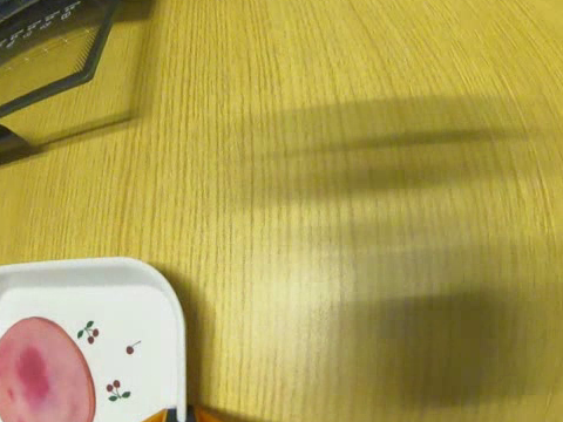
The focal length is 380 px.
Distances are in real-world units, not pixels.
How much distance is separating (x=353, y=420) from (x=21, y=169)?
23.6 cm

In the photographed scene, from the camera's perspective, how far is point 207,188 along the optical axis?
157 mm

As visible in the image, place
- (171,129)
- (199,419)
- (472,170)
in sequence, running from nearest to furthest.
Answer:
(199,419), (472,170), (171,129)

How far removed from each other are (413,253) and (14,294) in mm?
191

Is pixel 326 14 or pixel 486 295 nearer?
pixel 486 295

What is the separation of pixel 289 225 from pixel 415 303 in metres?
0.06

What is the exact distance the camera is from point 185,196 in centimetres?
15.9

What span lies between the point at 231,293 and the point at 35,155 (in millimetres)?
160

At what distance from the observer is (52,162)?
0.613 ft

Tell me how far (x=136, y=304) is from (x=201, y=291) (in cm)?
3.0

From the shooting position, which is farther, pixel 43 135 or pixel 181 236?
pixel 43 135

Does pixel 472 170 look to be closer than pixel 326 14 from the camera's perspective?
Yes

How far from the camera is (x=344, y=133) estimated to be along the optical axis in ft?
0.50

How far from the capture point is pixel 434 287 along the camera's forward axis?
0.13 meters

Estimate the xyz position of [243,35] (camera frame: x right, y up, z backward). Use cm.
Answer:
(-1.4, 11.0, -18.4)

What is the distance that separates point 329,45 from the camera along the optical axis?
16.9 cm

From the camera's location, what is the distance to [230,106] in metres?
0.17

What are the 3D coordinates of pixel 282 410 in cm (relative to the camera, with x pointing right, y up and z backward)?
(0.4, -8.3, -12.1)

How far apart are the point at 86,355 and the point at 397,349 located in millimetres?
132

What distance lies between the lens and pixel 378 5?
0.17 m

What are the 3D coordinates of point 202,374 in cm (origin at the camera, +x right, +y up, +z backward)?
(-2.9, -7.3, -13.2)

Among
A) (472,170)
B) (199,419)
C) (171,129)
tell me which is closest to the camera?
(199,419)

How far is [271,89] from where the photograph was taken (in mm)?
167
